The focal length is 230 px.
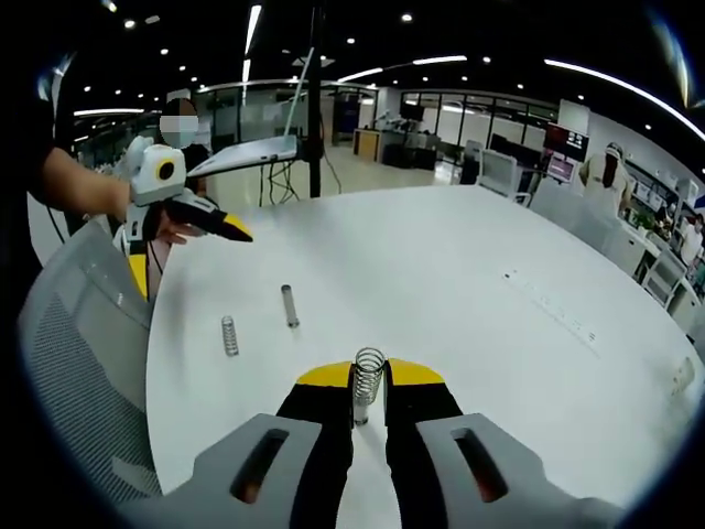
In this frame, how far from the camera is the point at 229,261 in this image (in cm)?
36.5

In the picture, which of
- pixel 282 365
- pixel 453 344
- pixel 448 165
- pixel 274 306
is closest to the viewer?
pixel 282 365

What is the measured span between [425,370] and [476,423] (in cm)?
4.4

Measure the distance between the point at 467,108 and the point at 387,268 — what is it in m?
6.29

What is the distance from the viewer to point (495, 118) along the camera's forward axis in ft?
14.02

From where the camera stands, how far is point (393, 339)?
0.26 m

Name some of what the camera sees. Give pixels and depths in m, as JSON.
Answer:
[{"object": "coiled spring", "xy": [368, 374], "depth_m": 0.118}]

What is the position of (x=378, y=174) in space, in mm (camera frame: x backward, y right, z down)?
(-4165, 306, -1604)

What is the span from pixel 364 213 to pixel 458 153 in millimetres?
5485

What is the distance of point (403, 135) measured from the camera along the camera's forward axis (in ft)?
15.30

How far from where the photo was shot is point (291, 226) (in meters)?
0.49

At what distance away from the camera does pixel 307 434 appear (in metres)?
0.05

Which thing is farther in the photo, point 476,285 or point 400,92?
point 400,92

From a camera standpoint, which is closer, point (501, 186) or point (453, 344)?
point (453, 344)

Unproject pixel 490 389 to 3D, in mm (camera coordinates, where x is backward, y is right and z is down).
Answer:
(-200, 142, 143)

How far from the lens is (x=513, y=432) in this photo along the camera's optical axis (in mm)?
150

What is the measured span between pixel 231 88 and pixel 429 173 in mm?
5240

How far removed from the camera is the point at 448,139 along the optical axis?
5178 mm
